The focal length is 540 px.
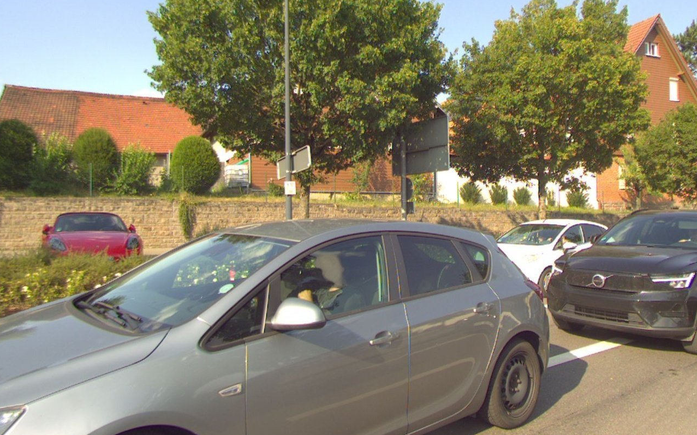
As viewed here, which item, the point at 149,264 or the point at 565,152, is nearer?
the point at 149,264

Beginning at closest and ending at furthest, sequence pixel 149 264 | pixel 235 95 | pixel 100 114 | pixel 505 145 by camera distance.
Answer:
pixel 149 264, pixel 235 95, pixel 505 145, pixel 100 114

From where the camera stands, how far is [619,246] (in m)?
6.62

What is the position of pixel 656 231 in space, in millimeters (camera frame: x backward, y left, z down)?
(-8014, -4619, 198)

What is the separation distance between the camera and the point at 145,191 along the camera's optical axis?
73.8ft

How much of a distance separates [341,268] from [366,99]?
349 inches

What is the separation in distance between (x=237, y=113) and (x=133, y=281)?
36.4ft

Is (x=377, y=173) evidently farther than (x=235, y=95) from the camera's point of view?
Yes

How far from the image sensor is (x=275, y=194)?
25953 mm

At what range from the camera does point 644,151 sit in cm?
2456

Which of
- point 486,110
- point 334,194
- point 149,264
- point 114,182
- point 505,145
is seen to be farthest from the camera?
point 334,194

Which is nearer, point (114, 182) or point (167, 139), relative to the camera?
point (114, 182)

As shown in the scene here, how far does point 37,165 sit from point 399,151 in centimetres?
1401

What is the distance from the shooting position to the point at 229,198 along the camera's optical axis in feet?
76.2

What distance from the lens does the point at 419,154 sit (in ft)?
49.5

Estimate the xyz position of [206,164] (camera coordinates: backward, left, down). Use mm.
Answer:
(-22668, 5922, -2136)

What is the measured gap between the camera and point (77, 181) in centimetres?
2154

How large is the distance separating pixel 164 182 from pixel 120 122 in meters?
19.0

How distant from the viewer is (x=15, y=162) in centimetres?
2025

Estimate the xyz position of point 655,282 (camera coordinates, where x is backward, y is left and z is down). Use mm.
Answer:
(-5825, -3344, 683)

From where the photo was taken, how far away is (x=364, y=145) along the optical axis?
13.2 m

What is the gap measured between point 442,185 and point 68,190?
18354 millimetres

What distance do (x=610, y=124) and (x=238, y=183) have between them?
16306 mm
